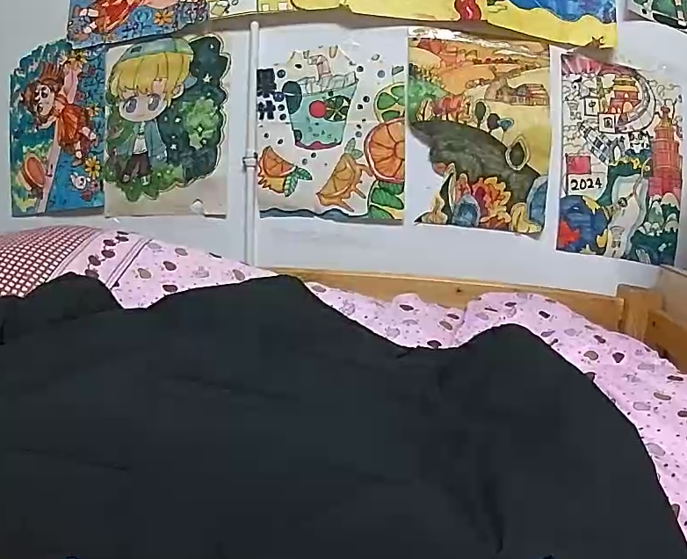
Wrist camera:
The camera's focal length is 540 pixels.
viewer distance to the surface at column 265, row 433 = 9.0 inches
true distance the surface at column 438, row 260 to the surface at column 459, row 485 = 30.0 inches
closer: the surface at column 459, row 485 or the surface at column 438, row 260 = the surface at column 459, row 485
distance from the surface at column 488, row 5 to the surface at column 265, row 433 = 35.9 inches
